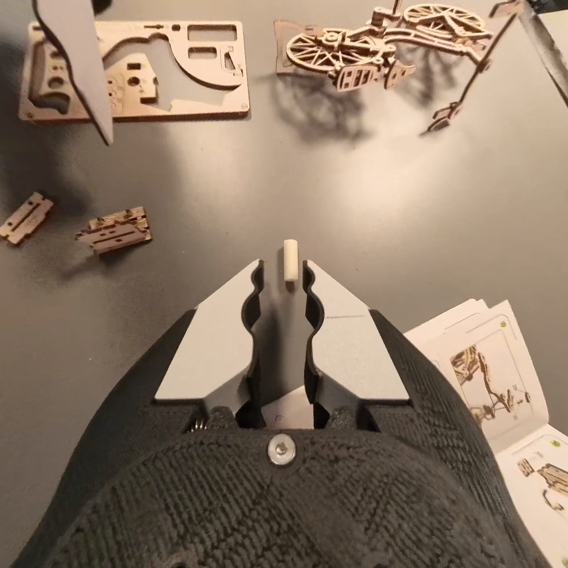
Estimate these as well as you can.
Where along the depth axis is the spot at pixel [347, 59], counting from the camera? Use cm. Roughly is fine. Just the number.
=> 17
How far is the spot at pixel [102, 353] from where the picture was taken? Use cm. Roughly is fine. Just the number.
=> 15
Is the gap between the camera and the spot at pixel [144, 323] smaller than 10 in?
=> yes
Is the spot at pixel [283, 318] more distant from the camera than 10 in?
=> no
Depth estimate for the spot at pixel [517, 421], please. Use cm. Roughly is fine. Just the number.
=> 15
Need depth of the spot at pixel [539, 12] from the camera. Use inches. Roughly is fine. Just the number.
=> 10
